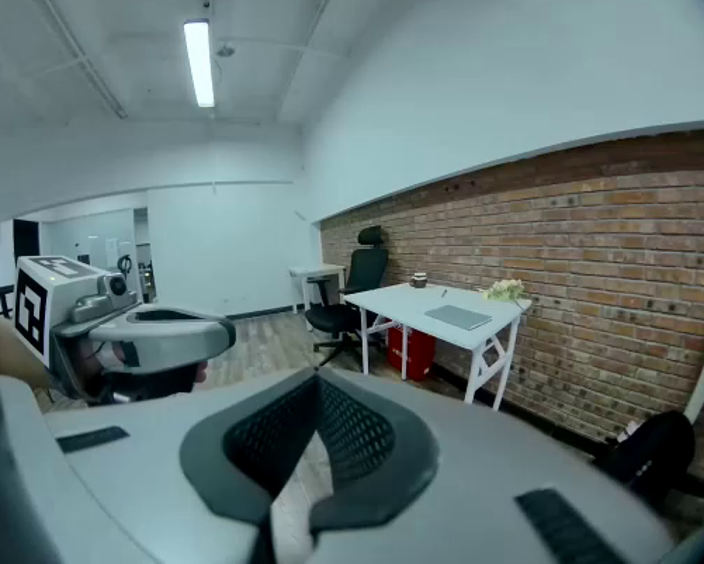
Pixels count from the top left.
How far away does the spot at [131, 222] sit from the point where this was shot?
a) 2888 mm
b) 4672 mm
a
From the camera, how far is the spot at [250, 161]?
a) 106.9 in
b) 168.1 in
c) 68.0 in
a
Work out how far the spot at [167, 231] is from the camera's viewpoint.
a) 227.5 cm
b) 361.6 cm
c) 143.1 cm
a
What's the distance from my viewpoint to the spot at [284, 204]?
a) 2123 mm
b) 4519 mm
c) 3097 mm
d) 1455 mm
c
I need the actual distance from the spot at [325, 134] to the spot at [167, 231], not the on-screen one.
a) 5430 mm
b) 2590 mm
b
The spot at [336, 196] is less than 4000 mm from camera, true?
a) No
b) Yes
b
